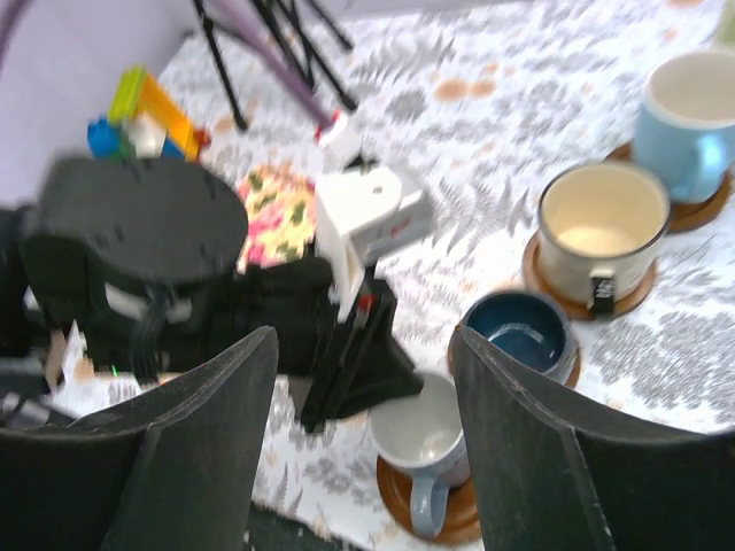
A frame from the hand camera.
**Horizontal alignment with the grey-white cup seen at (417, 433) requires moving which way, left or right?**
right

**Given the gripper's current pointing direction, how far ahead of the fingertips is the coaster seen at (687, 217) in m?**
0.215 metres

**How far must the end effector move forward until its tips are level with the grey-white cup seen at (417, 433) in m?**
0.042 metres

**How far forward, along the gripper's axis, is the dark navy cup seen at (521, 321) from the tips of the jaws in m?**
0.133 metres

**Is it a move to the right to line the TCP up with the dark navy cup seen at (521, 321)? (Y/N)**
Y

